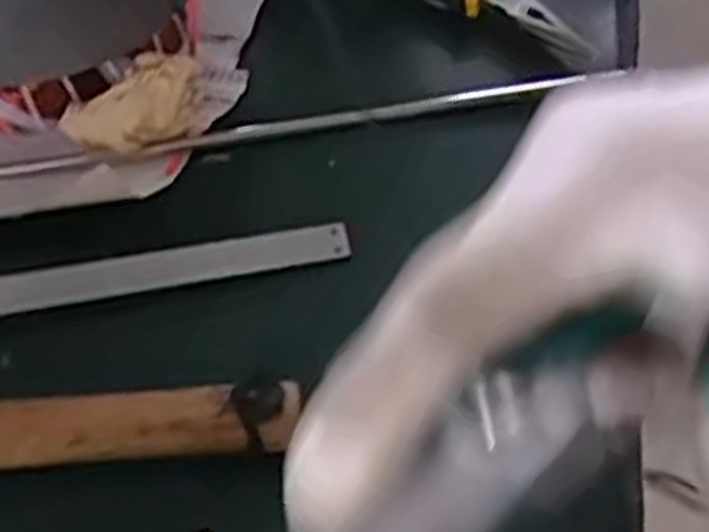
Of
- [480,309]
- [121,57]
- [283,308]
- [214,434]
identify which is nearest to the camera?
[480,309]

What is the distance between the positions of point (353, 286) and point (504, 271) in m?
0.266

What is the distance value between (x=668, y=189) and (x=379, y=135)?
30.1cm

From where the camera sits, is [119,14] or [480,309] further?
[119,14]

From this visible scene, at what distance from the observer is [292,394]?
38.8 centimetres

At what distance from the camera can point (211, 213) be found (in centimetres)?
47.3

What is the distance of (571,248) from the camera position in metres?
0.180

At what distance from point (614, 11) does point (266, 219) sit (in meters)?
0.222

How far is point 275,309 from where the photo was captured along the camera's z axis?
0.441 meters

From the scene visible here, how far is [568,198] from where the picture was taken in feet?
0.595

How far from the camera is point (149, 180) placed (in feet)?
1.580

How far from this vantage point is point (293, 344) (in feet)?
1.448

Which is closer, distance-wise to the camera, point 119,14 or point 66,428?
point 66,428

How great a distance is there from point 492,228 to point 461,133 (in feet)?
0.981

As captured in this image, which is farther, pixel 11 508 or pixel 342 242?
pixel 342 242

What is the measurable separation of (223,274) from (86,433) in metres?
0.089

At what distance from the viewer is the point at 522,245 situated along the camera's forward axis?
0.587 ft

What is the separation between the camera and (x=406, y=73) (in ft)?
1.735

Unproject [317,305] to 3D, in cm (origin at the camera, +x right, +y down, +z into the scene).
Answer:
(-1.5, 1.7, 44.1)

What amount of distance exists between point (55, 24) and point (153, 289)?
0.126 m

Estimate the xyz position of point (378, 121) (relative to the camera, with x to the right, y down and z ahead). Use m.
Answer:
(0.012, -0.067, 0.480)

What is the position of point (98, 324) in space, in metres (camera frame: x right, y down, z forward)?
(-0.103, 0.024, 0.435)

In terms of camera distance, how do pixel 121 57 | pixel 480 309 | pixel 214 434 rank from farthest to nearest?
1. pixel 121 57
2. pixel 214 434
3. pixel 480 309
